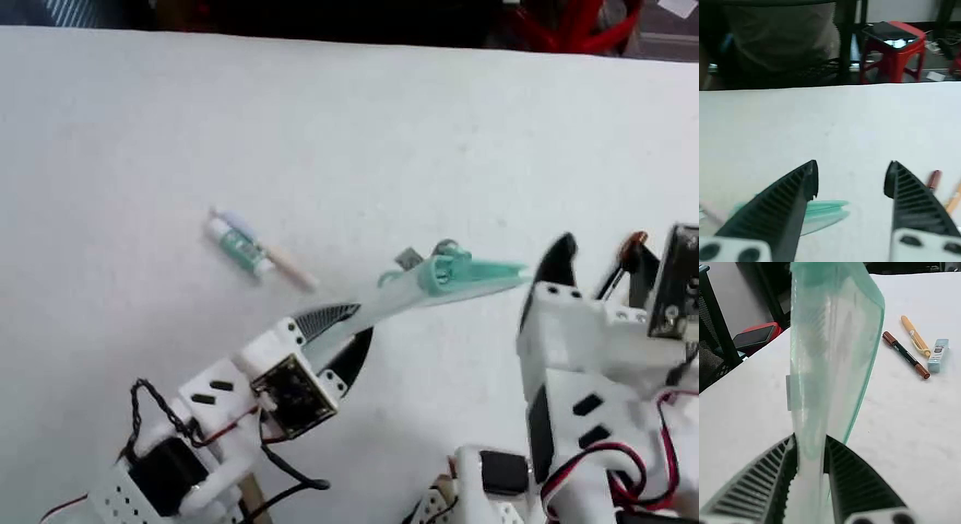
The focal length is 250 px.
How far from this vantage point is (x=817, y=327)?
0.449ft

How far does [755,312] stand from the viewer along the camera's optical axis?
81.59 inches

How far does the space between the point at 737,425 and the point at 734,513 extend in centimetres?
27.0

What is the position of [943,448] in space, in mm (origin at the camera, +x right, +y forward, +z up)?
(106, 238, -52)

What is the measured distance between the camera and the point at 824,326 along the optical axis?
13.8cm

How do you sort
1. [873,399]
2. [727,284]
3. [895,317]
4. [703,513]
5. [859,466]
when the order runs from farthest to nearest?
[727,284]
[895,317]
[873,399]
[859,466]
[703,513]

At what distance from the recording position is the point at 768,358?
1.431ft

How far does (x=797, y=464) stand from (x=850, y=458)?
2.9 cm

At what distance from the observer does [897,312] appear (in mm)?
445

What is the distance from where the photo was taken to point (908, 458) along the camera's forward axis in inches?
9.44

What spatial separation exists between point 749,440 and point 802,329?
0.704 ft

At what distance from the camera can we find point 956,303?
1.347 feet

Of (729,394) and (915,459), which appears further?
(729,394)

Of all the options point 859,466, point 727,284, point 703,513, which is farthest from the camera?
point 727,284

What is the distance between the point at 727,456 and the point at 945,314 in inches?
14.93

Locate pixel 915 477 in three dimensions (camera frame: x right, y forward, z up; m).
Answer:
(0.076, 0.225, -0.075)

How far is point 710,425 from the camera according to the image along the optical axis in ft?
1.144

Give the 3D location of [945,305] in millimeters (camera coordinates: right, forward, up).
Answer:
(188, 415, 142)

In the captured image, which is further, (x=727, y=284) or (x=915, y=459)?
(x=727, y=284)

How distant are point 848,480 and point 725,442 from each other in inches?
10.34

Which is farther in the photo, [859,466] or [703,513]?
[859,466]

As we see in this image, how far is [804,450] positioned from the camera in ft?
0.422

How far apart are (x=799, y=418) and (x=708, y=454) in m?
0.234
